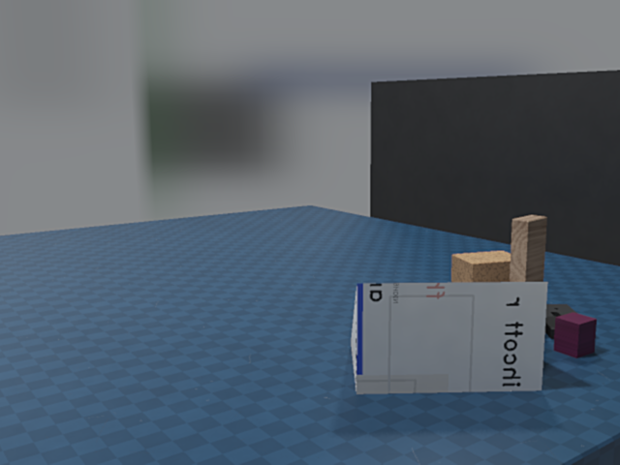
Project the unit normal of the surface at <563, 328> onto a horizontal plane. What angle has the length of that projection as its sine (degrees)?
90
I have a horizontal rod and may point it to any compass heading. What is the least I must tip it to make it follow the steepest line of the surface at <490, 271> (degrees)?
90
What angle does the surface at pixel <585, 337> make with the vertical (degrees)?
0
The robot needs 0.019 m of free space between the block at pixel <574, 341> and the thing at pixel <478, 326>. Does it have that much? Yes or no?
yes
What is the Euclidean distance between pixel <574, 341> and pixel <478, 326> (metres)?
0.138
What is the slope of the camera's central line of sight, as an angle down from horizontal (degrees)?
10
